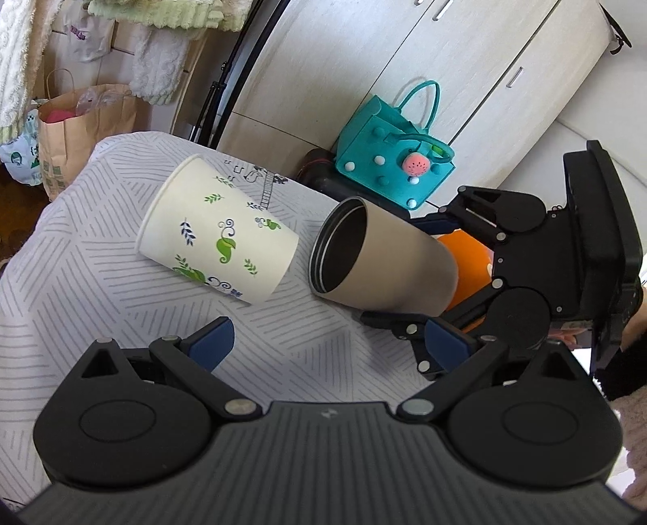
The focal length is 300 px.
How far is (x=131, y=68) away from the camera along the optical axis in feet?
2.35

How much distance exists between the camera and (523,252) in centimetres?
17.0

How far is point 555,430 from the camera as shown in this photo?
0.04m

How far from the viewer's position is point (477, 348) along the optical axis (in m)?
0.10

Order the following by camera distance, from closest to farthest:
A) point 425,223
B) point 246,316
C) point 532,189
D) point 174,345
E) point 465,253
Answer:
point 174,345
point 246,316
point 425,223
point 465,253
point 532,189

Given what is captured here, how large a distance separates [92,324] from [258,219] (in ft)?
0.36

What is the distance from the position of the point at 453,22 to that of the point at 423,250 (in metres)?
0.84

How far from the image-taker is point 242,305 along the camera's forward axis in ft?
0.61

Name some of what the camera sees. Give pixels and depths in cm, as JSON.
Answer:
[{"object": "striped tablecloth", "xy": [121, 291], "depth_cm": 14.2}, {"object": "teal felt handbag", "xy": [388, 162], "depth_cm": 75.5}]

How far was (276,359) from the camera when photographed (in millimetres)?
173

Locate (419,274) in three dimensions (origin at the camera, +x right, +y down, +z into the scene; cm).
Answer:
(6.4, 1.7, 20.3)

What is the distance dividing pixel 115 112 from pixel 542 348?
943 millimetres

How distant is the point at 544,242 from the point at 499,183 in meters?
1.12

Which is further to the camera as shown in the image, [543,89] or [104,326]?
[543,89]

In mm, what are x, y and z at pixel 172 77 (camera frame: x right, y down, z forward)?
(-446, -497, 682)

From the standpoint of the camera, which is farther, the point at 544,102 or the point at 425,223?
the point at 544,102

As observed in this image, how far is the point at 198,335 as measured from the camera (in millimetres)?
108

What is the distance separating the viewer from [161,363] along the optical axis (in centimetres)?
7.8
